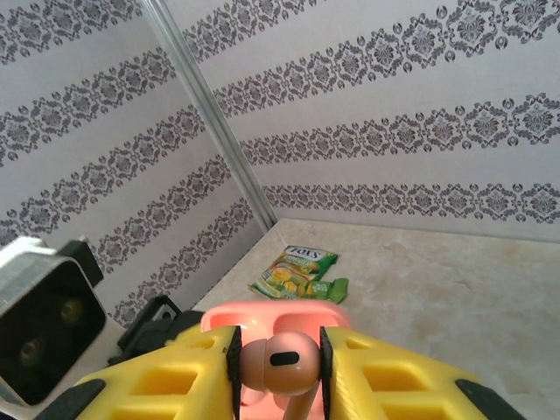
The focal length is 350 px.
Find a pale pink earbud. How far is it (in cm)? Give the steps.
Position in the image: (281, 365)
Opposite edges: (241, 375), (318, 375)
Size in the image = 318 - 241 = 77 px
Real size ≈ 1.9 cm
Depth = focal length · real size / size in the image = 350 · 1.9 / 77 = 8.6 cm
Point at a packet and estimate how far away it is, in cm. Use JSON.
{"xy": [292, 277], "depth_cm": 67.7}
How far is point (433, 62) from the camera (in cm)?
47.7
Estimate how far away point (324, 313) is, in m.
0.118
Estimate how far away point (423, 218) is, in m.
0.653
